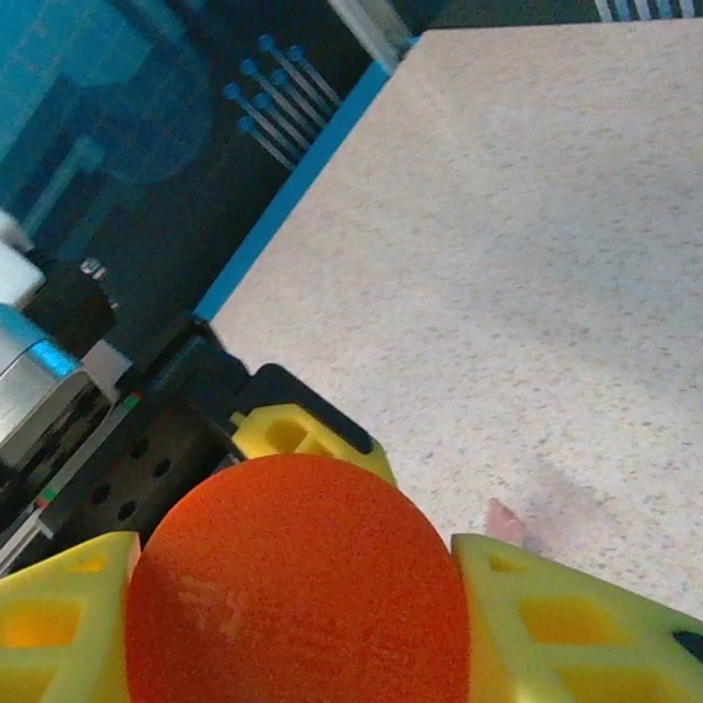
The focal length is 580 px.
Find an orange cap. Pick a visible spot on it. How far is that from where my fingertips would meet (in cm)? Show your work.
Where the fingertips would meet: at (300, 570), depth ≈ 9.3 cm
Orange cap: at (295, 582), depth ≈ 7.0 cm
Forward = object depth - fingertip depth = 7.0 - 9.3 = -2.3 cm
Right of the fingertips ≈ -0.1 cm
Down from the fingertips ≈ -0.7 cm
Straight-line distance = √(forward² + right² + down²) = √((-2.3)² + (-0.1)² + (-0.7)²) = 2.4 cm
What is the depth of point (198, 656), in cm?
6.9
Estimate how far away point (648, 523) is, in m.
0.324
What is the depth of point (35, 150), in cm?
64.4
